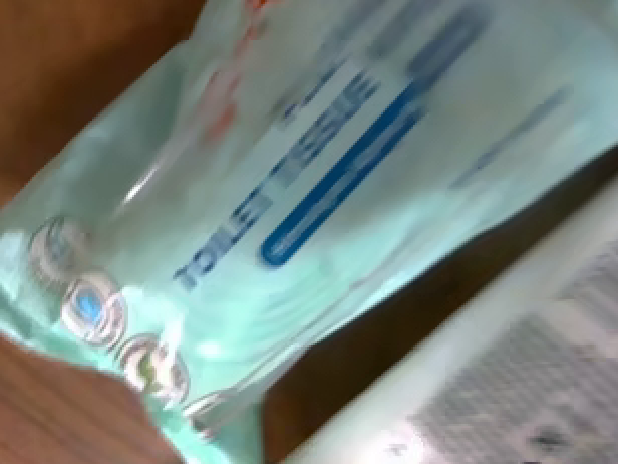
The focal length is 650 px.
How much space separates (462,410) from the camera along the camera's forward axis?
121 mm

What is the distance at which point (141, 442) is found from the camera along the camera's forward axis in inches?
5.88

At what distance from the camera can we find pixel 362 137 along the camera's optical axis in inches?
4.12

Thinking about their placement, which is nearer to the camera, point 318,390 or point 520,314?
point 520,314

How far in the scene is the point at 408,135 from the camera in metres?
0.106

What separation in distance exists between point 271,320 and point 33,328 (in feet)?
0.148

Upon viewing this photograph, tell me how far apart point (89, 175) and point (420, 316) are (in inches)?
3.14

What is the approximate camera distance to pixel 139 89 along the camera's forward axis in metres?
0.124

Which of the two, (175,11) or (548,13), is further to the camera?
(175,11)

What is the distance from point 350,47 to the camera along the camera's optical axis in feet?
0.342

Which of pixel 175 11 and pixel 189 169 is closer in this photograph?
pixel 189 169

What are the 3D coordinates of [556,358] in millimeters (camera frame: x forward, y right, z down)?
(117, 41, 21)

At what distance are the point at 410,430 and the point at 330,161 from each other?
0.174ft

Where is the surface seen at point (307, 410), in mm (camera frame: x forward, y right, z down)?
(153, -1, 42)

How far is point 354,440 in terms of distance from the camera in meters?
0.127

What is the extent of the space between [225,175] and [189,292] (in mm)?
19

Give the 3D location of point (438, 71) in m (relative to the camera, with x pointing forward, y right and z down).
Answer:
(0.106, 0.019, -0.024)

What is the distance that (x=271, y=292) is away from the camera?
0.103 meters

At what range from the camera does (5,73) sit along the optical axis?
0.131m

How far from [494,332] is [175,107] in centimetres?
7.0
